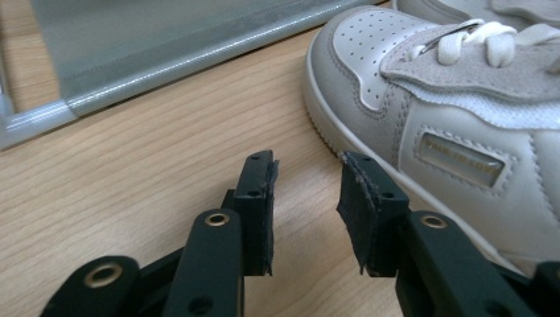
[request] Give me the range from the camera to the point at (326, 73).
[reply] about 0.132 meters
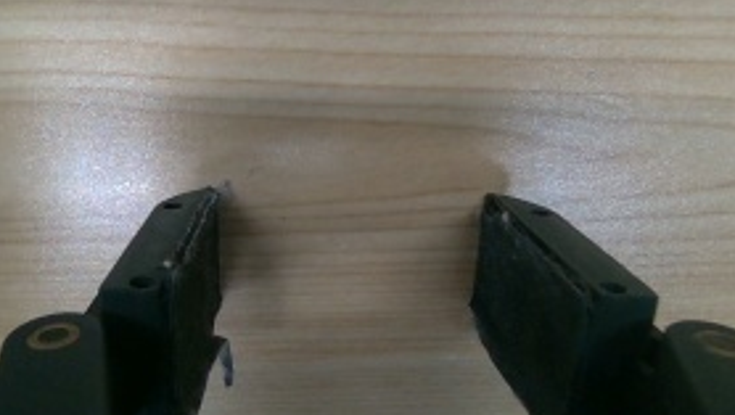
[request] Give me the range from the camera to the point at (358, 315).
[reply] about 0.116 meters
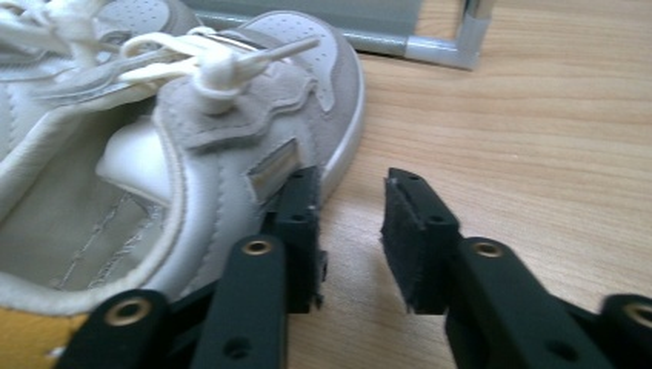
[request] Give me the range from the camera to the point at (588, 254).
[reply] about 0.116 meters
